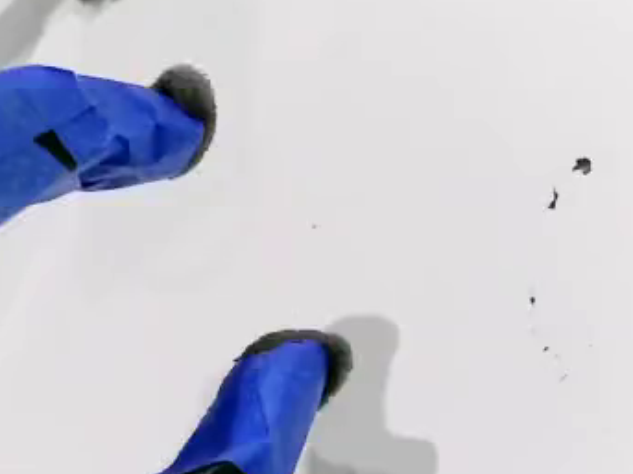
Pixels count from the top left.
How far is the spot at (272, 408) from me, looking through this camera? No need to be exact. The camera is 121mm from the spot at (272, 408).
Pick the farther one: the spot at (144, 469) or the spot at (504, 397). The spot at (144, 469) is farther.
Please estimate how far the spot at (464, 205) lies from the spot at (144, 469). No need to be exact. Approximately 97mm.
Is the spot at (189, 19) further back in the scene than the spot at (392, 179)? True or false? True.
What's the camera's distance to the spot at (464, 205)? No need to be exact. I'd say 165mm.
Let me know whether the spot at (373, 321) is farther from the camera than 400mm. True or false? False.
